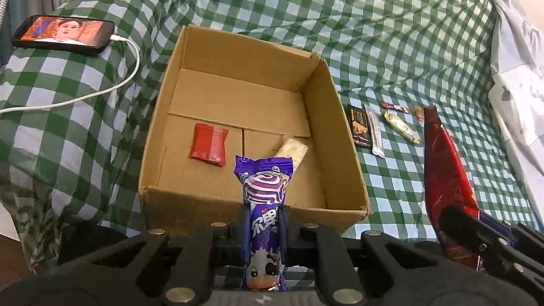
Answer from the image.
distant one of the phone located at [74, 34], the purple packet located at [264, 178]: phone
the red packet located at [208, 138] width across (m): 0.05
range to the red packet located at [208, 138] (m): 0.44
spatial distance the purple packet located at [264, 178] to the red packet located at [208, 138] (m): 0.31
